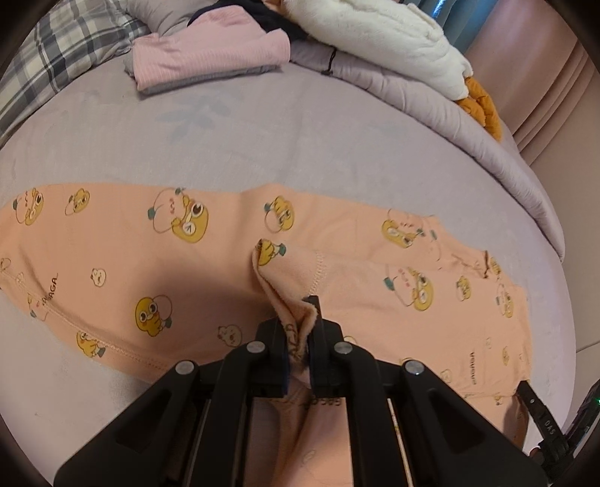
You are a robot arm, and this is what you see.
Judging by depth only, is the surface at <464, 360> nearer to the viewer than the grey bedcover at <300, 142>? Yes.
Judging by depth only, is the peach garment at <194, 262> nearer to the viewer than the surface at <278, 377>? No.
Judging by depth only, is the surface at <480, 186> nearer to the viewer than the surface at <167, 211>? No.
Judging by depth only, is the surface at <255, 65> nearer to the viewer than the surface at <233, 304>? No.
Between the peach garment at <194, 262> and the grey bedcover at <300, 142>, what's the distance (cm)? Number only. 16
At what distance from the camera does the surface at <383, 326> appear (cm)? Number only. 14
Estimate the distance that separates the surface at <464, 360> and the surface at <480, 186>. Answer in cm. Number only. 37
